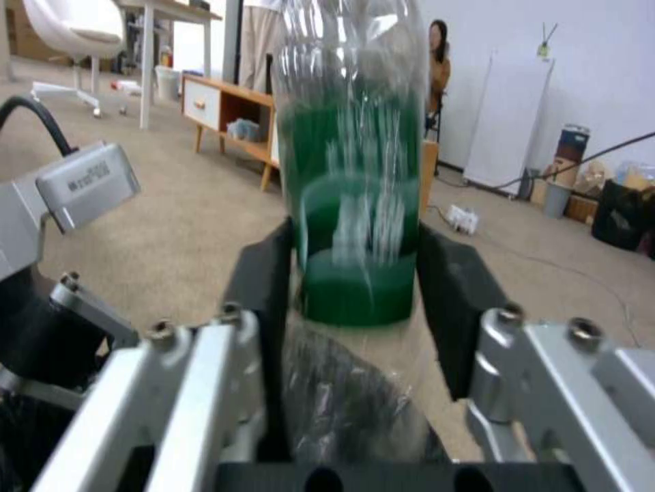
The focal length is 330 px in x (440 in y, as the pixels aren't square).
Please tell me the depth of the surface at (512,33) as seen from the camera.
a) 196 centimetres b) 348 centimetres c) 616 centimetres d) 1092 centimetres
b
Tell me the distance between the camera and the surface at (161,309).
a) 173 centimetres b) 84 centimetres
b
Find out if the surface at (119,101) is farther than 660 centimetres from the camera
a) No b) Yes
a
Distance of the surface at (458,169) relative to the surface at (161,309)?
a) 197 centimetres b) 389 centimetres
b
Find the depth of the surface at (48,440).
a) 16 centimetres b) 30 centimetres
a
